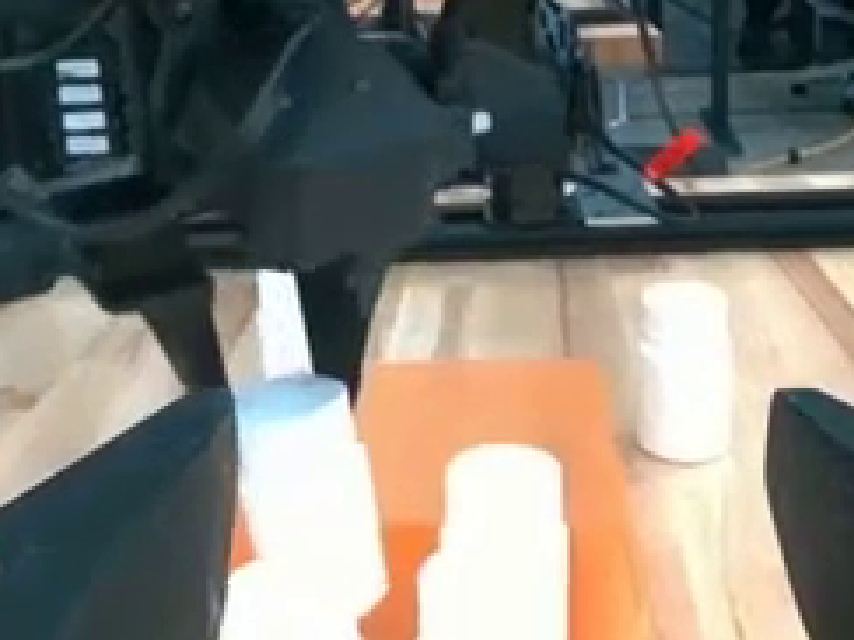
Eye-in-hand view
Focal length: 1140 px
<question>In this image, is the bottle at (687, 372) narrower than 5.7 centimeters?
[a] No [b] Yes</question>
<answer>b</answer>
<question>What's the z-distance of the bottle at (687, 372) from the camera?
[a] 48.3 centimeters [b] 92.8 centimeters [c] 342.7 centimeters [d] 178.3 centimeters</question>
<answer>a</answer>
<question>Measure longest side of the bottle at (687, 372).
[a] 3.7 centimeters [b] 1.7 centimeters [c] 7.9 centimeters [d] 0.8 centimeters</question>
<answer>c</answer>
